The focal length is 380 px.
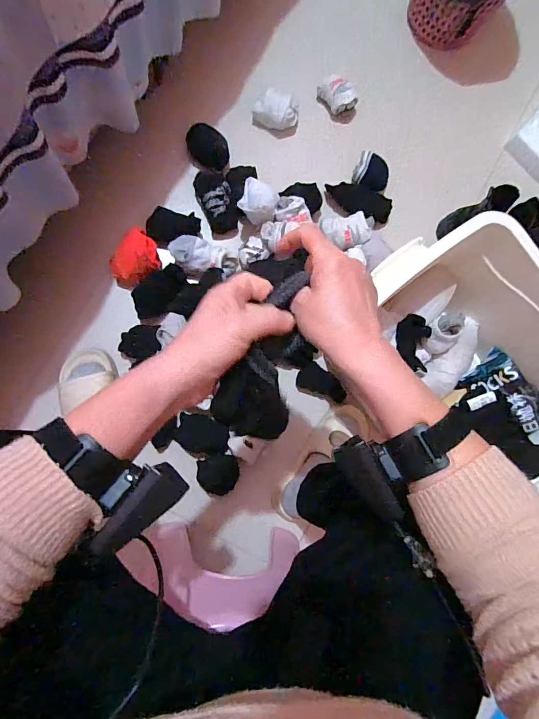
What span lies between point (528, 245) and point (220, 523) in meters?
0.71

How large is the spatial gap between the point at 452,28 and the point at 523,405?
2.751ft

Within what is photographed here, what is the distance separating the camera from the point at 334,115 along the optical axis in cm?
85.7

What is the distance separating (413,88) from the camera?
0.89 metres

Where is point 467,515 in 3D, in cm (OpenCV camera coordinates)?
(13.9, 11.0, 26.8)

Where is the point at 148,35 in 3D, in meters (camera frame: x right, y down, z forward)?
(-0.194, -0.519, 0.610)

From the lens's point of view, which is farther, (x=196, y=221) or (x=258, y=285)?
(x=196, y=221)

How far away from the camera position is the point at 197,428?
74.1 cm

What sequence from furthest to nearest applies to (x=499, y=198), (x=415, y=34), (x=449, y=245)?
1. (x=415, y=34)
2. (x=499, y=198)
3. (x=449, y=245)

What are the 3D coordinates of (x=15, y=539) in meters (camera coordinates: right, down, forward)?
(-0.146, 0.103, 0.219)

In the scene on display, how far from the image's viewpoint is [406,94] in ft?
2.92

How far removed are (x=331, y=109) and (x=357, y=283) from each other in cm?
71.9

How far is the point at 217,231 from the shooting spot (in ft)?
2.59

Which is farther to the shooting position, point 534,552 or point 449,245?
point 449,245

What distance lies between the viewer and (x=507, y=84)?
92.4 cm

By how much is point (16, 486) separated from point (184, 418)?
1.717 ft

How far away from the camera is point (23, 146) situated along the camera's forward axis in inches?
18.40

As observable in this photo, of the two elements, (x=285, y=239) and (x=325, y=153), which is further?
(x=325, y=153)

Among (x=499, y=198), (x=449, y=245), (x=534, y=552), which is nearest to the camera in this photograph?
(x=534, y=552)

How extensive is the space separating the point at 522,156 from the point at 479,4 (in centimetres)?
32.7

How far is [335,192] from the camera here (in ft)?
2.69

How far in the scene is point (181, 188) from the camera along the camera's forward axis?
786mm

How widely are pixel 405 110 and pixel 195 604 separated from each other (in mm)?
1088
